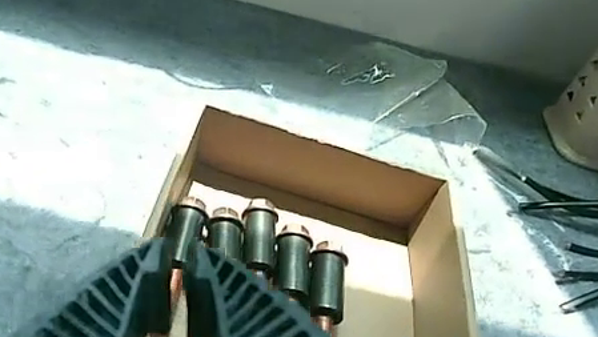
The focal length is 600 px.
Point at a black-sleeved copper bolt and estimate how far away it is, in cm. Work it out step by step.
Position in the image: (329, 261)
Endpoints: (311, 289), (343, 290)
Apparent size = sqrt((343 - 311)**2 + (290 - 289)**2) = 32 px
Real size ~ 1.6 cm
Distance from the camera = focal length * real size / apparent size = 600 * 1.6 / 32 = 30.0 cm
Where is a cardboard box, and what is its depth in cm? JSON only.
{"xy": [409, 324], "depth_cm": 32.3}
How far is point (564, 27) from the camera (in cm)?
51.8
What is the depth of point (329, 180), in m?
0.357
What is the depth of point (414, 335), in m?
0.316
